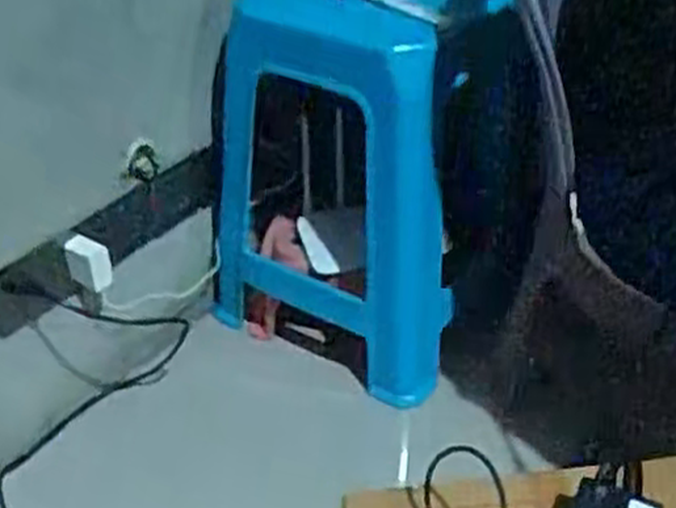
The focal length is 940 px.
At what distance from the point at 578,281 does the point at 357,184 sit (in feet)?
0.994

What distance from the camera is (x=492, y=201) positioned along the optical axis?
3.624ft

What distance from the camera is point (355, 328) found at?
50.27 inches

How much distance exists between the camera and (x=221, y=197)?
1.289 meters

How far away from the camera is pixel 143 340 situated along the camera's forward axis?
49.26 inches

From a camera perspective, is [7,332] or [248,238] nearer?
[7,332]

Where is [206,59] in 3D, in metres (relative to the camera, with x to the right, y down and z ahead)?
(-0.159, -0.235, 1.152)

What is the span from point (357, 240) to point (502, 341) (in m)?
0.229

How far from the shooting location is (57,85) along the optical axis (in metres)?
1.074

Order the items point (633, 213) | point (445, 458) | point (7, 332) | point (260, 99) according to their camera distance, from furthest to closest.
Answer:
point (260, 99) → point (7, 332) → point (633, 213) → point (445, 458)

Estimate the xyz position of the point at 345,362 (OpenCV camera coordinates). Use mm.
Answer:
(11, 153, 1312)

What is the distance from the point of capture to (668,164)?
2.984ft

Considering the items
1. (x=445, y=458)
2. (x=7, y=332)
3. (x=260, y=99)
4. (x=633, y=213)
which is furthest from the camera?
(x=260, y=99)

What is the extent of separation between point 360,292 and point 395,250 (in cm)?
8.5

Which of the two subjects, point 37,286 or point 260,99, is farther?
point 260,99

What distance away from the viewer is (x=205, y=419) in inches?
50.05

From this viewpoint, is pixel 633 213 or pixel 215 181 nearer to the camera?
pixel 633 213

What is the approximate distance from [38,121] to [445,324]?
1.864ft

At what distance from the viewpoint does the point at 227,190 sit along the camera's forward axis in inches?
50.50

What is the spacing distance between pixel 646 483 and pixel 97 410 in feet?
2.404

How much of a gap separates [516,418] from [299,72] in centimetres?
52.8

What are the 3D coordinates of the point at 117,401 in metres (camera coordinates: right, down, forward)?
(-0.301, 0.201, 1.280)

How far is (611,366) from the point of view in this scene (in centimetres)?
114.2
